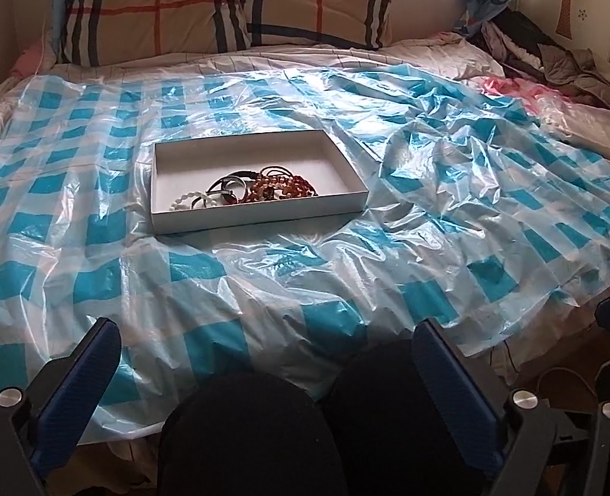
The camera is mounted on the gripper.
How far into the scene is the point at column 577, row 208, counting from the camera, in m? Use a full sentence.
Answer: Seen from the camera, the point at column 577, row 208 lies at a depth of 0.52 metres.
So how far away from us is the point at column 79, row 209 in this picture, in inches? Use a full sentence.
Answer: The camera is separated from the point at column 79, row 209 by 18 inches.
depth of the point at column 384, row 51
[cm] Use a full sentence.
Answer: Seen from the camera, the point at column 384, row 51 lies at a depth of 126 centimetres.
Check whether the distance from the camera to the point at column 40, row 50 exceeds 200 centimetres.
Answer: No.
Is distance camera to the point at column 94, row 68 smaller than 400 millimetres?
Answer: No.
